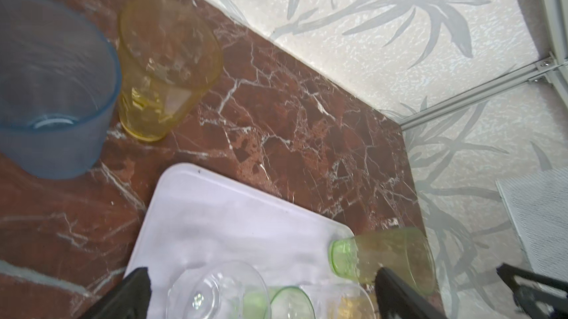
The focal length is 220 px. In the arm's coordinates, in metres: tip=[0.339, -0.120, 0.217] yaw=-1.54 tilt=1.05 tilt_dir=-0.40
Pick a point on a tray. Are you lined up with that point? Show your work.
Tray: at (211, 219)
Going straight down, the gripper lands at: (155, 272)
Offset right in the picture ~ 0.058 m
Offset up in the picture ~ 0.058 m
Picture right, in the arm's axes = (cos(yaw), sin(yaw)) = (cos(-1.54), sin(-1.54)) = (0.031, -1.000)
Picture up, in the arm's axes = (-sin(yaw), cos(yaw)) = (1.000, 0.031)
Move = offset right * picture right + offset up * picture up = 0.058 * (0.031, -1.000) + 0.058 * (1.000, 0.031) = (0.060, -0.056) m
New position = tip + move = (0.339, -0.120) + (0.060, -0.056) = (0.399, -0.176) m
Length of the move = sqrt(0.060**2 + (-0.056)**2) = 0.082 m
Lined up (within 0.02 m)? 0.082 >= 0.02, so no
